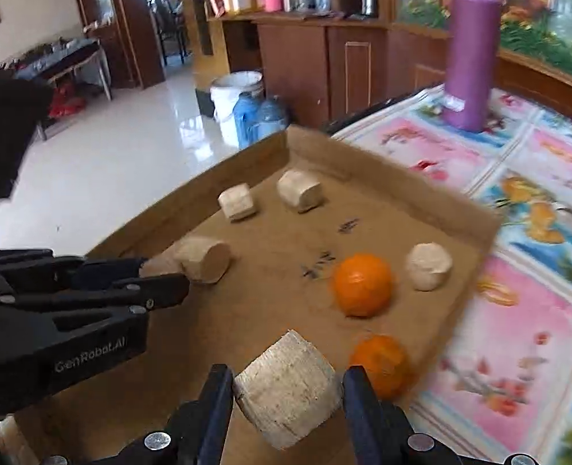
How far is the surface at x=39, y=260 from the cut beige block at pixel x=288, y=397?
Estimated: 150 millimeters.
In terms of distance to the camera, which is greater: the cut beige block at pixel x=288, y=397 or the shallow cardboard tray at pixel x=267, y=299?
The farther one is the shallow cardboard tray.
Report the point-to-point distance between the shallow cardboard tray at pixel x=267, y=299 and the surface at x=57, y=160.
Best guess: 2804 millimeters.
How far is the surface at x=19, y=379 from where the picture was taken?
Its depth is about 74 millimeters.
What's the distance to the surface at x=330, y=54 from the camera position?
1309 millimeters or so.
Guess how far the surface at x=57, y=160 is from the lens.
About 2299 millimeters from the camera.
From where this photo was taken, how far away is the surface at x=189, y=352?
It's 191 millimeters away.
